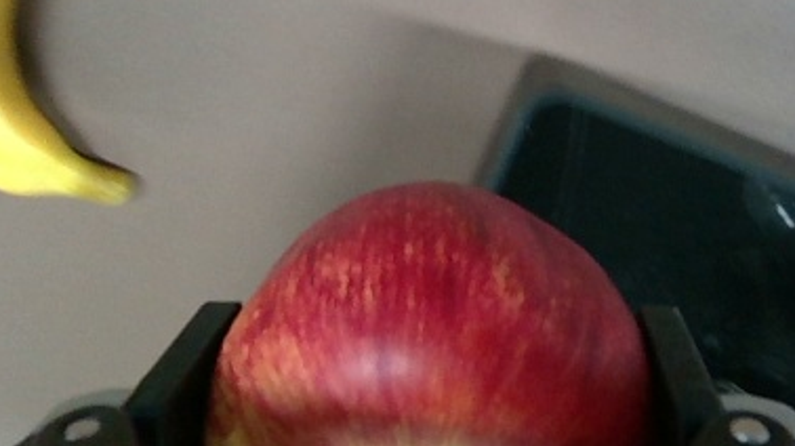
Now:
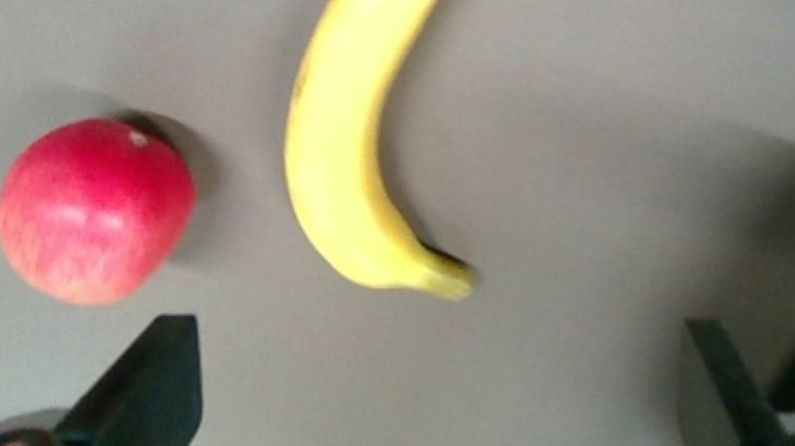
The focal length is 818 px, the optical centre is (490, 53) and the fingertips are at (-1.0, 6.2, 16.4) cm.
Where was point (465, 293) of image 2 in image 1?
[124, 196]
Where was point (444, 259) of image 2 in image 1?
[100, 166]
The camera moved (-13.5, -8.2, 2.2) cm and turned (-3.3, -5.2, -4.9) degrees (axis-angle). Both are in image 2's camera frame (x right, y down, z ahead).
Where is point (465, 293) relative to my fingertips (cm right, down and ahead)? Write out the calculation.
In image 1: (124, 196)
Lens distortion: small
With the camera's turn undone = (124, 196) rotated by (3.3, 5.2, 4.9) degrees = (204, 116)
Parallax in x = 204 - 465 = -261 px
Pixels from centre = 204 - 490 = -286 px
Depth = (focal length * move right - pixels from centre * move ahead) / parallax = (818 * (-13.5) - (-286) * 2.2) / (-261) = (-11043 - (-629.2)) / (-261) = -10413.8 / (-261) = 39.9 cm
Right of the camera = (x - centre x) * depth / focal length = (465 - 490) * 39.9 / 818 = -1.2 cm
Down from the camera = (y - centre y) * depth / focal length = (293 - 53) * 39.9 / 818 = 11.7 cm
Offset = (right, down, depth) - fingertips = (-1.2, 11.7, 39.9) - (-1.0, 6.2, 16.4) = (-0.2, 5.5, 23.5) cm
Is that point where the fingertips would close? no
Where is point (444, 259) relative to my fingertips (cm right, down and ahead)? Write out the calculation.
In image 1: (100, 166)
Lens distortion: small
With the camera's turn undone = (100, 166) rotated by (3.3, 5.2, 4.9) degrees = (183, 86)
Parallax in x = 183 - 444 = -261 px
Pixels from centre = 183 - 490 = -307 px
Depth = (focal length * move right - pixels from centre * move ahead) / parallax = (818 * (-13.5) - (-307) * 2.2) / (-261) = (-11043 - (-675.4)) / (-261) = -10367.6 / (-261) = 39.7 cm
Right of the camera = (x - centre x) * depth / focal length = (444 - 490) * 39.7 / 818 = -2.2 cm
Down from the camera = (y - centre y) * depth / focal length = (259 - 53) * 39.7 / 818 = 10.0 cm
Offset = (right, down, depth) - fingertips = (-2.2, 10.0, 39.7) - (-1.0, 6.2, 16.4) = (-1.2, 3.8, 23.3) cm
Is that point where the fingertips would close? no
